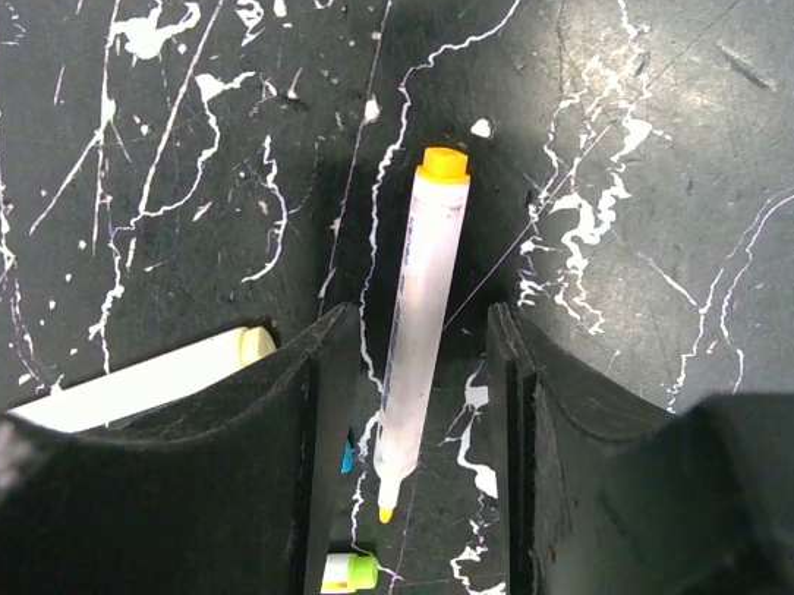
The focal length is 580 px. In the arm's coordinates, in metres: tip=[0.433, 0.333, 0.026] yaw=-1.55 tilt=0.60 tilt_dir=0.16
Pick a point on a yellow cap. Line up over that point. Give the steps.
Yellow cap: at (444, 163)
Spot straight below the gripper: (422, 313)
Error right in the picture ≈ 0.006 m
Error up in the picture ≈ 0.040 m
Picture right, in the arm's axes = (cos(yaw), sin(yaw)) = (cos(-1.55), sin(-1.55)) = (0.021, -1.000)
Picture up, in the arm's axes = (-sin(yaw), cos(yaw)) = (1.000, 0.021)
Move = error right · picture right + error up · picture up = 0.006 · (0.021, -1.000) + 0.040 · (1.000, 0.021) = (0.040, -0.005) m
Target = tip + move = (0.433, 0.333) + (0.040, -0.005) = (0.473, 0.328) m
Distance to move = √(0.040² + (-0.005)²) = 0.040 m
Already lined up (within 0.02 m)? 0.040 ≥ 0.02, so no
